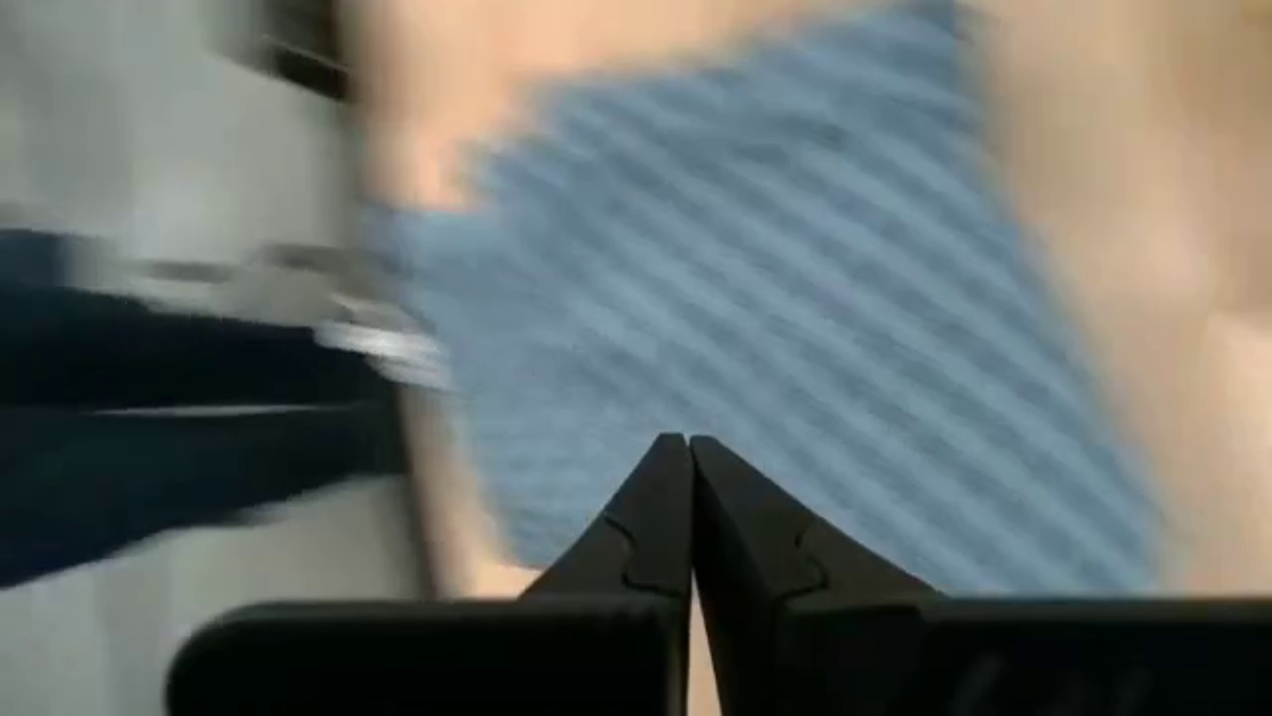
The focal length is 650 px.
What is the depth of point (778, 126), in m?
0.266
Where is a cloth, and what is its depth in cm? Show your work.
Position in the image: (736, 269)
Endpoints: (490, 479), (1035, 268)
Size in the image = sqrt((1035 - 490)**2 + (479 - 268)**2) = 584 px
Real size ~ 24.9 cm
Depth = focal length * real size / size in the image = 650 * 24.9 / 584 = 27.7 cm
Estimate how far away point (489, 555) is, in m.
0.319
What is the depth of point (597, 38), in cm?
29.8
